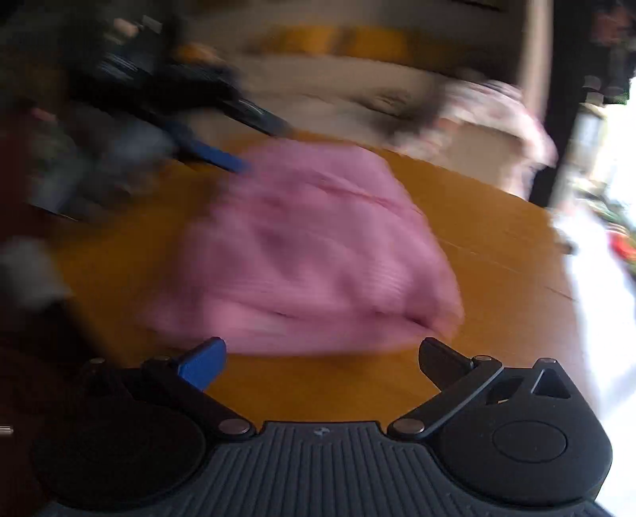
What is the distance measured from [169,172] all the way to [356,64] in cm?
143.6

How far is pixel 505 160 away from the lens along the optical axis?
0.735 meters

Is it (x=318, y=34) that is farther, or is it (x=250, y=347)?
(x=318, y=34)

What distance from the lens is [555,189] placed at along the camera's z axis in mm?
1101

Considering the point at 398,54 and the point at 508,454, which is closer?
the point at 508,454

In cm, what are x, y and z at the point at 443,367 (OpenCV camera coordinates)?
(4.5, 3.6, 10.0)

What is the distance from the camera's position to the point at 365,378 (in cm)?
17.2

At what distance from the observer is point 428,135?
30.72 inches

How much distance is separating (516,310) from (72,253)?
443 mm

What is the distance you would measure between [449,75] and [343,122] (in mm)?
721

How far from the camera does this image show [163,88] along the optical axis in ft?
0.541

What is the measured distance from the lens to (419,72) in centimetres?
121.7

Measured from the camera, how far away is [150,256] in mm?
233

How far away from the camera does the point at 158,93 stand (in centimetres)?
16.7

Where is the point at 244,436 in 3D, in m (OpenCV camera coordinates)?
(-0.017, 0.035, 0.055)

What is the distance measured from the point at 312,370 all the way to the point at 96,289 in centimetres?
18.9

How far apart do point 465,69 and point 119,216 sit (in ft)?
5.036

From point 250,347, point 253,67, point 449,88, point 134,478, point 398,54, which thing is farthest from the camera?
point 253,67

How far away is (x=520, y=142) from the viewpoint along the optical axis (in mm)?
690

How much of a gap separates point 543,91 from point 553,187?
0.490 metres

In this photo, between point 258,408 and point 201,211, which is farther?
point 201,211

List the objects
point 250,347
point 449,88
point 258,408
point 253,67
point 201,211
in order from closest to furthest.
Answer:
point 258,408 → point 250,347 → point 201,211 → point 449,88 → point 253,67

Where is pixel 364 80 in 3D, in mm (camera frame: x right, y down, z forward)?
(229, -1015, 1340)
